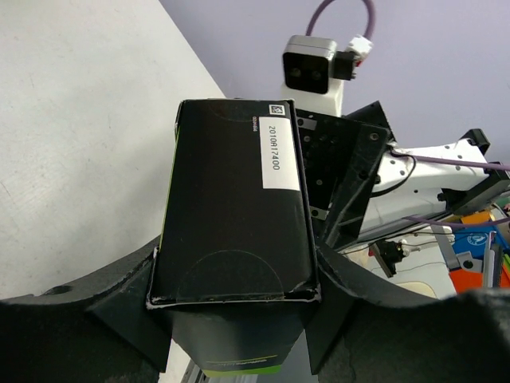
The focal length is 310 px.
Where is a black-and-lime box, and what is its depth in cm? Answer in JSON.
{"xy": [234, 290], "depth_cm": 9.5}
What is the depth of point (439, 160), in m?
0.41
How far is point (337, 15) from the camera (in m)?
0.69
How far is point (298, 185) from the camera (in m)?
0.12
